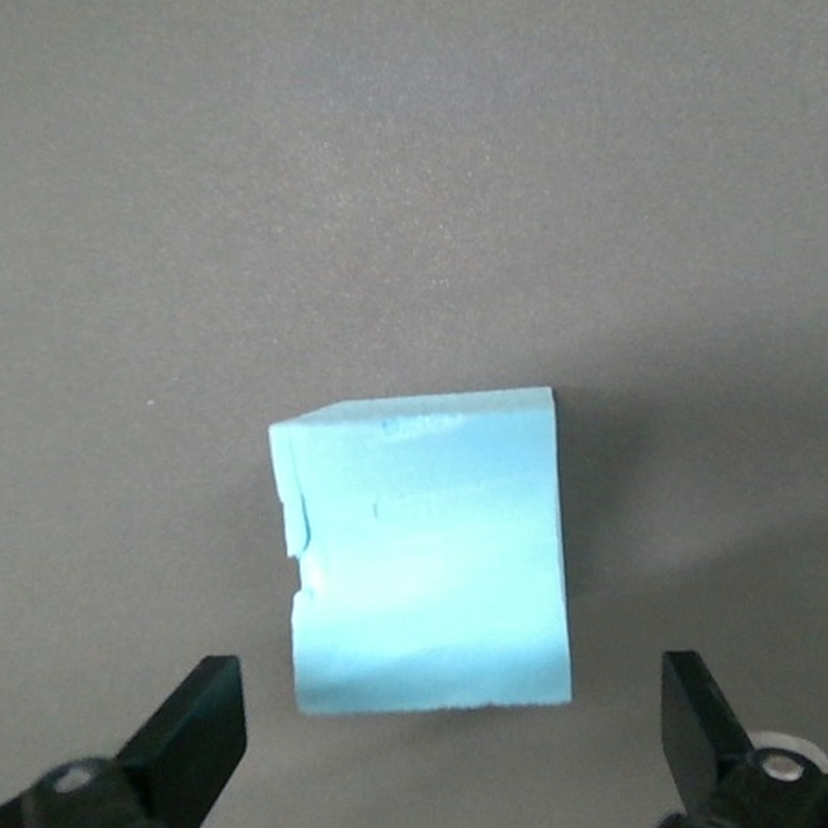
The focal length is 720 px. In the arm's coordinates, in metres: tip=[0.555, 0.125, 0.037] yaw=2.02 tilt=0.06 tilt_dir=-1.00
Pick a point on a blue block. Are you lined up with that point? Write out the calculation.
Blue block: at (423, 499)
Spot straight below the gripper: (471, 635)
Offset right in the picture ≈ -0.003 m
Offset up in the picture ≈ 0.050 m
Picture right, in the arm's axes = (cos(yaw), sin(yaw)) = (cos(2.02), sin(2.02)) = (-0.434, 0.901)
Picture up, in the arm's axes = (-sin(yaw), cos(yaw)) = (-0.901, -0.434)
Move = offset right * picture right + offset up * picture up = -0.003 * (-0.434, 0.901) + 0.050 * (-0.901, -0.434) = (-0.044, -0.024) m
New position = tip + move = (0.555, 0.125) + (-0.044, -0.024) = (0.511, 0.101) m
Distance to move = sqrt((-0.044)^2 + (-0.024)^2) = 0.050 m
Lined up (within 0.02 m)? 0.050 >= 0.02, so no
